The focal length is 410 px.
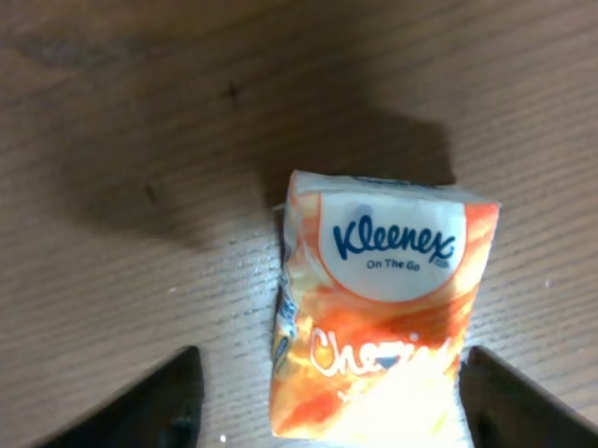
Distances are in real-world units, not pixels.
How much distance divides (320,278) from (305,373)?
0.026 m

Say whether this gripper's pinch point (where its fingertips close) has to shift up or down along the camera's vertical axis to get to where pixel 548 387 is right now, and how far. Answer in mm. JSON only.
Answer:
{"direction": "down", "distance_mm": 28}

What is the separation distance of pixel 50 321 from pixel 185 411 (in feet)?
0.250

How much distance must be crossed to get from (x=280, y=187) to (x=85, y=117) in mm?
57

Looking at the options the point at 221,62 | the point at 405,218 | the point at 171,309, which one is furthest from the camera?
the point at 171,309

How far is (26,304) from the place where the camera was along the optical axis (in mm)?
132

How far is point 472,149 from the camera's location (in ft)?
0.384

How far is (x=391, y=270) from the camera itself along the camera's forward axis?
0.300 ft

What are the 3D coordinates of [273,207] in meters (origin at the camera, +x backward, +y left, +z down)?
(-0.123, 0.007, -0.005)

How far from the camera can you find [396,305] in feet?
0.304

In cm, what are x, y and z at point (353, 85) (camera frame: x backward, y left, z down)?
(-11.2, -1.5, -3.9)

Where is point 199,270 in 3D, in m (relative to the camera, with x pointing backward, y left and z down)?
(-0.129, 0.031, 0.015)

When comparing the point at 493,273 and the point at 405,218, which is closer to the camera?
the point at 405,218

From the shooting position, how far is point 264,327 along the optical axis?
0.442 feet

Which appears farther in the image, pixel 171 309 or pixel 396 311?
pixel 171 309

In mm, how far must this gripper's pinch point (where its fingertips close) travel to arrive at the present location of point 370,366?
11

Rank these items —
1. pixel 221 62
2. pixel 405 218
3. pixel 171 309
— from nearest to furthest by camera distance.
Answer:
pixel 405 218
pixel 221 62
pixel 171 309

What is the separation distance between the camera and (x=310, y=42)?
0.356 feet

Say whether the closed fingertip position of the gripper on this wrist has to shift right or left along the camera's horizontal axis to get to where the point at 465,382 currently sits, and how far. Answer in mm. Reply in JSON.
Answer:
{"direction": "right", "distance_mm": 30}

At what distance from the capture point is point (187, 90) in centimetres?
11.3

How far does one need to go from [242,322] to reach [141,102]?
73 millimetres

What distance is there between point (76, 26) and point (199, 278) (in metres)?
0.076

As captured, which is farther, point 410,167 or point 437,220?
point 410,167

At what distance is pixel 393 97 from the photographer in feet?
0.370

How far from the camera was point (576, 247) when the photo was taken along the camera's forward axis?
126 millimetres

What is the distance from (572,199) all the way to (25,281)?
0.566 feet

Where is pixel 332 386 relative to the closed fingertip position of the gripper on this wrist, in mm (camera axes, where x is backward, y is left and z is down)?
(-5, -2, 7)
